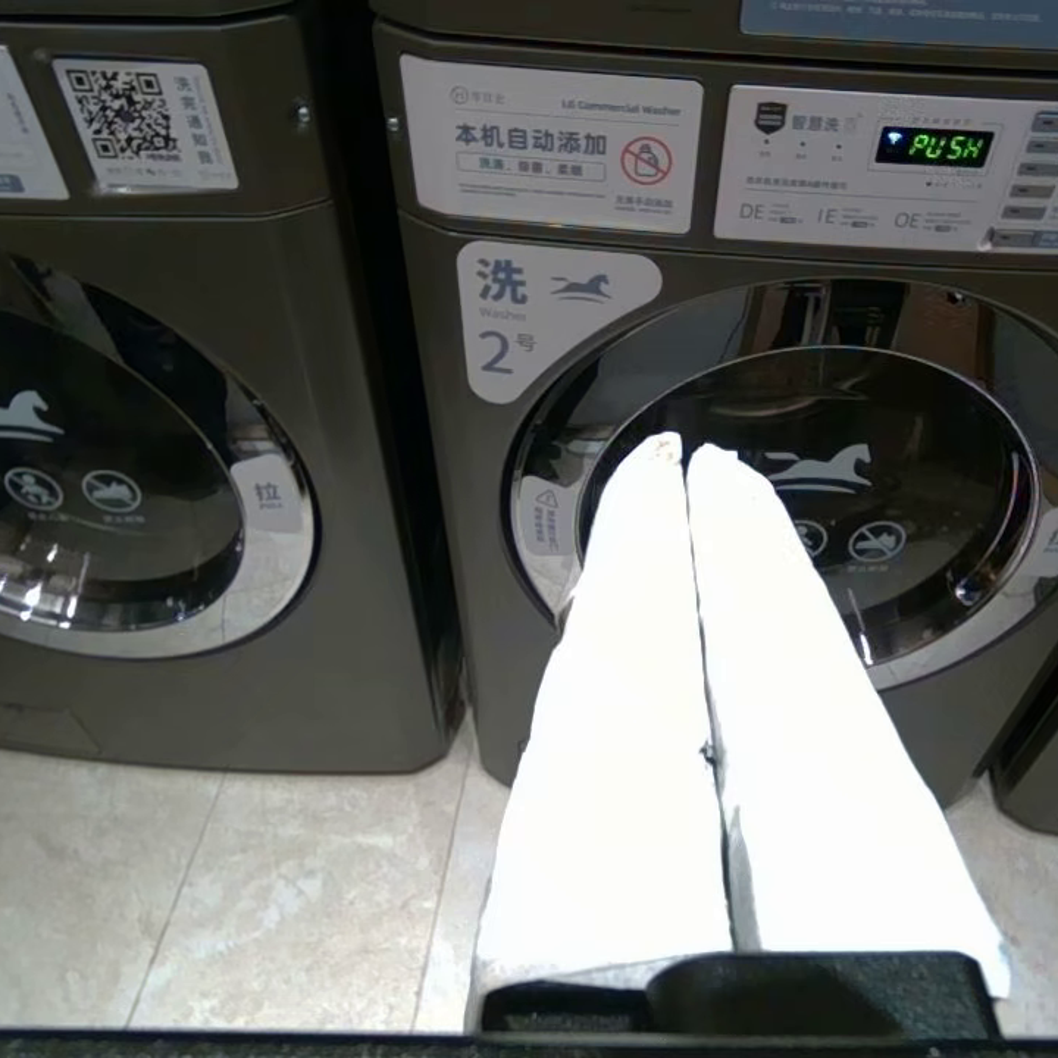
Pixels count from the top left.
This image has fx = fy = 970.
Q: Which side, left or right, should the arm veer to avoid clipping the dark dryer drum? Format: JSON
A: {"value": "right"}
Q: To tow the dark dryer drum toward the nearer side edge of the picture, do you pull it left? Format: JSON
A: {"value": "yes"}
